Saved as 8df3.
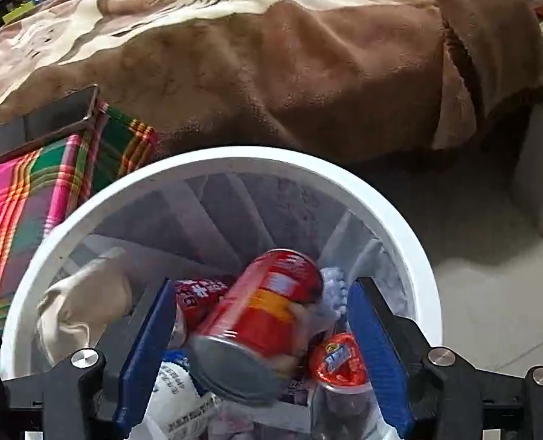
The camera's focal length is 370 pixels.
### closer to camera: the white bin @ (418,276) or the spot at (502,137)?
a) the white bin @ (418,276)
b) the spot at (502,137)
a

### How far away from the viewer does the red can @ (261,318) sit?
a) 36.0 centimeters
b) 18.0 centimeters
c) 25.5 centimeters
b

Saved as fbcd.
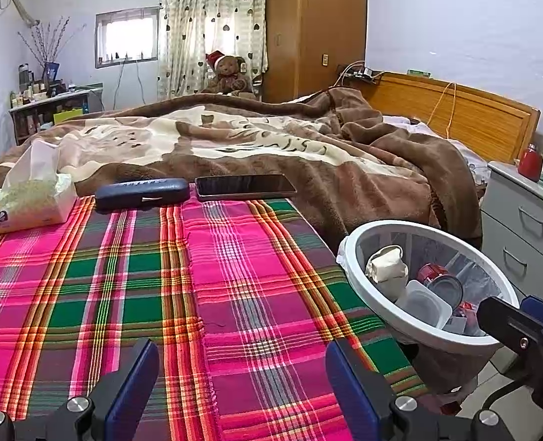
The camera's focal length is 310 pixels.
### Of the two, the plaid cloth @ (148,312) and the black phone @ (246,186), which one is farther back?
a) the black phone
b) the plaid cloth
a

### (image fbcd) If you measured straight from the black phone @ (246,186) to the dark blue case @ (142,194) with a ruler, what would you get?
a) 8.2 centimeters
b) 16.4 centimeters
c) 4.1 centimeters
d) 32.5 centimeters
b

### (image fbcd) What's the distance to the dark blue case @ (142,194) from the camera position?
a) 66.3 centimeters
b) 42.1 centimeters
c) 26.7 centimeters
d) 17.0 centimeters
b

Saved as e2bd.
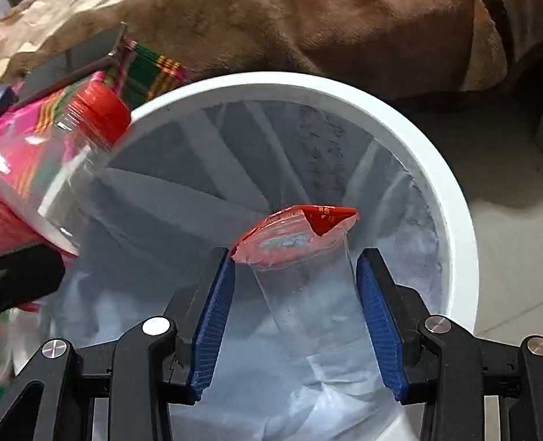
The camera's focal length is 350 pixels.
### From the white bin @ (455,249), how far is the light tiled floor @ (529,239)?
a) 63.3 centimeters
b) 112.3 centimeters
a

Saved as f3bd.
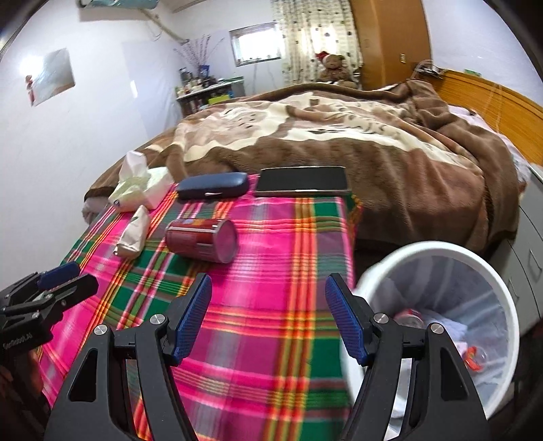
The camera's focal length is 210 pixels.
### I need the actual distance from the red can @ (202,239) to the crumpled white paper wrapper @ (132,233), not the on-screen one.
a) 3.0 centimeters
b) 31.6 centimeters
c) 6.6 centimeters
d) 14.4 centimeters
d

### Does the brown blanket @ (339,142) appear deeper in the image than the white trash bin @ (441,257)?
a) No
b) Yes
b

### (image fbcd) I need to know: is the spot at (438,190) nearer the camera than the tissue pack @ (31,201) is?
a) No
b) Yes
a

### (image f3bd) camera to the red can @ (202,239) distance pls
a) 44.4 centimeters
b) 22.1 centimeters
b

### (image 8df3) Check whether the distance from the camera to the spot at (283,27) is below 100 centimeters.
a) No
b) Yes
b

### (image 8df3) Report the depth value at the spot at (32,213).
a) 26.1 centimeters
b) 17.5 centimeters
a

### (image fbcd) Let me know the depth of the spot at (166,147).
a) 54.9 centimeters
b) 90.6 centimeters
b

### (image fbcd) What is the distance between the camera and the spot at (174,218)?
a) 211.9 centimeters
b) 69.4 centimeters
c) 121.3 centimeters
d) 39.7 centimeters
d

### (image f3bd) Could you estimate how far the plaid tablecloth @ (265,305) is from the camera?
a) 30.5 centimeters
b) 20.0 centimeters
b

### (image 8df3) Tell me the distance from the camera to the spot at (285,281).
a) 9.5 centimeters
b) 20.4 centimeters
b

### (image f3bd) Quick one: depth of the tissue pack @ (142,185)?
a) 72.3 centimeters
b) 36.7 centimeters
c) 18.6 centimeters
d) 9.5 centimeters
b

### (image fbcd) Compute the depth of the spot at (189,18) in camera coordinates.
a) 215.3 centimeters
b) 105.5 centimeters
a

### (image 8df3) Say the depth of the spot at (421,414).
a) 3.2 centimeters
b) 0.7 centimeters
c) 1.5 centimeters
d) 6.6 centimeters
d

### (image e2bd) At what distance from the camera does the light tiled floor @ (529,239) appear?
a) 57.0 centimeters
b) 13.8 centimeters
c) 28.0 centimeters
a

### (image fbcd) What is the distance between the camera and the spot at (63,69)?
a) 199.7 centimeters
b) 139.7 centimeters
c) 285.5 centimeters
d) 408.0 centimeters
a

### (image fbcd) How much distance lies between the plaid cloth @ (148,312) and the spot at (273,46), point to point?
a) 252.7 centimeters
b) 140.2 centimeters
a

